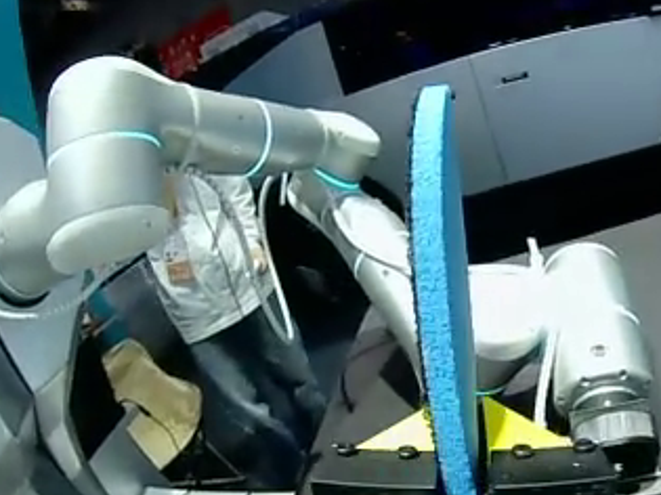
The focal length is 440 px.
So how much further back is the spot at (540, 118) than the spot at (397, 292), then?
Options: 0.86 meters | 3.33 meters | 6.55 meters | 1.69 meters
1.69 meters
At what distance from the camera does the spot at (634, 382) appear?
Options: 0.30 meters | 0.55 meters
0.30 meters
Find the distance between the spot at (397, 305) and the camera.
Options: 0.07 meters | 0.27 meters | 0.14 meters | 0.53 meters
0.53 meters
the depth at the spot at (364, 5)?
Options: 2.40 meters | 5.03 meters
2.40 meters
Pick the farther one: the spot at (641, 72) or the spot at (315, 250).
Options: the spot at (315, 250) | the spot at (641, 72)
the spot at (315, 250)
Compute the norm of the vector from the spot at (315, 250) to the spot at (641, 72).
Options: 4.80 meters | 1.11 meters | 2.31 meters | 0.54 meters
2.31 meters
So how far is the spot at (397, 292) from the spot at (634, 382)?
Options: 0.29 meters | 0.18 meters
0.29 meters
